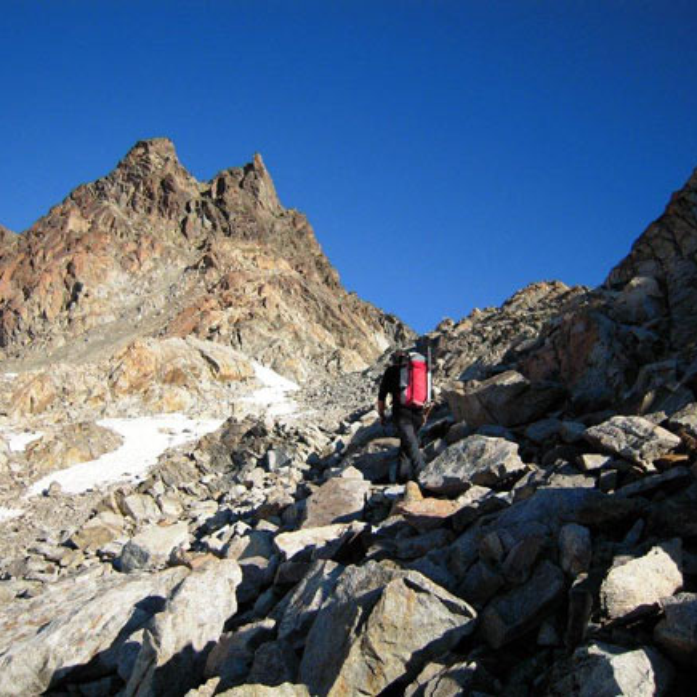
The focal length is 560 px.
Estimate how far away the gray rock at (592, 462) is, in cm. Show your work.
Opposite edges: (576, 461), (612, 461)
Physical span ≈ 37.7 cm
Span in pixels = 612 - 576 = 36 px
Distance from the camera = focal length * physical span / span in pixels = 560 * 37.7 / 36 = 586.4 cm
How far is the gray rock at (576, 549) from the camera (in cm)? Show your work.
Opposite edges: (574, 522), (574, 576)
Physical span ≈ 37.8 cm
Span in pixels = 576 - 522 = 54 px
Distance from the camera = focal length * physical span / span in pixels = 560 * 37.8 / 54 = 392.0 cm
